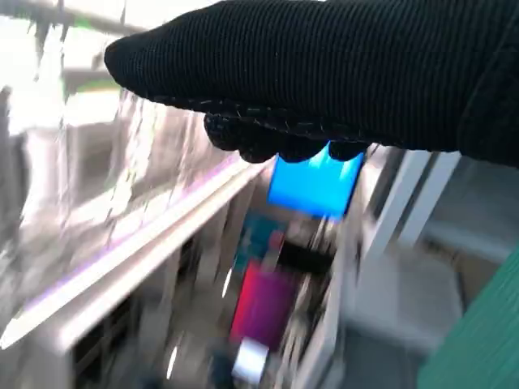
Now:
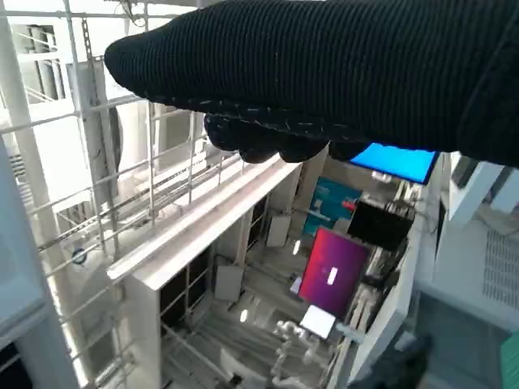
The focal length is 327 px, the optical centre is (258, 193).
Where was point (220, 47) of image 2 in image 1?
on the gripper
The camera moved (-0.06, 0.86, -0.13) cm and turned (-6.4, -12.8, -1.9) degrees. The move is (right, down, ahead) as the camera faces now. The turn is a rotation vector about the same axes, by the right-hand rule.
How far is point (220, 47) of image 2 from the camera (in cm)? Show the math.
Same point in image 1: it moves with the camera, so can't triangulate
Estimated depth ≈ 6.7 cm
